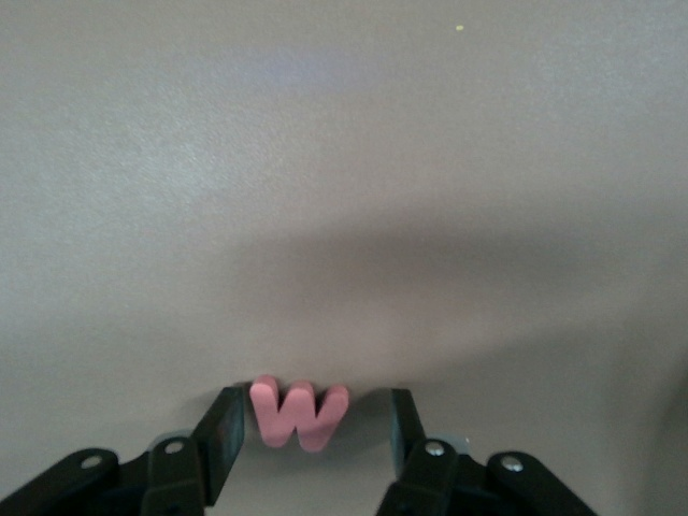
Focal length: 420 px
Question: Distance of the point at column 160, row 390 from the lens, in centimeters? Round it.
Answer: Looks like 16 cm.

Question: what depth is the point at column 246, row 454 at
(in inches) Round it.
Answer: 6 in.

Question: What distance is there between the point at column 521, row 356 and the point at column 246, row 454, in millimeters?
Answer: Somewhere around 113 mm.

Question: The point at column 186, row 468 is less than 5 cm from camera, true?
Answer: no

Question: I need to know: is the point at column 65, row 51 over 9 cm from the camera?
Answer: yes

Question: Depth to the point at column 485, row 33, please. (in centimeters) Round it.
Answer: Roughly 14 cm from the viewpoint.

